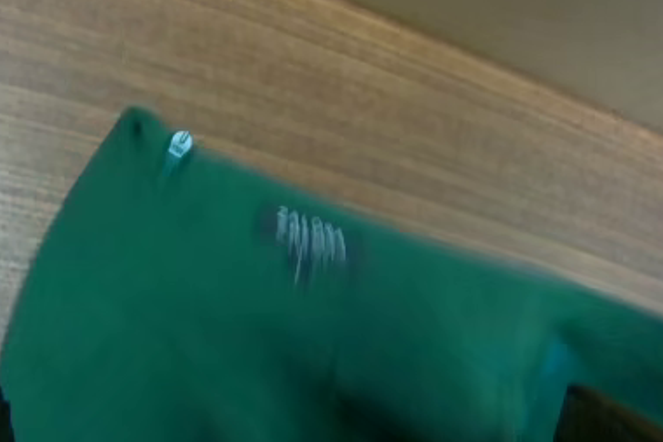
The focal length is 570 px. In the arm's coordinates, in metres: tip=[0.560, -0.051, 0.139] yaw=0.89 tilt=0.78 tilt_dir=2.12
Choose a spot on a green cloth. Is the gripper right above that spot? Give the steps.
Green cloth: pixel (250, 383)
Spot straight below the gripper: (171, 386)
Offset right in the picture: about 0.033 m
Offset up in the picture: about 0.001 m
Picture right, in the arm's axes = (cos(yaw), sin(yaw)) = (cos(0.89), sin(0.89)) = (0.629, 0.777)
Picture up, in the arm's axes = (-sin(yaw), cos(yaw)) = (-0.777, 0.629)
Move = offset right * picture right + offset up * picture up = 0.033 * (0.629, 0.777) + 0.001 * (-0.777, 0.629) = (0.020, 0.026) m
New position = tip + move = (0.560, -0.051) + (0.020, 0.026) = (0.580, -0.025) m
Length of the move = sqrt(0.020^2 + 0.026^2) = 0.033 m
Lined up (within 0.02 m)? 0.033 >= 0.02, so no
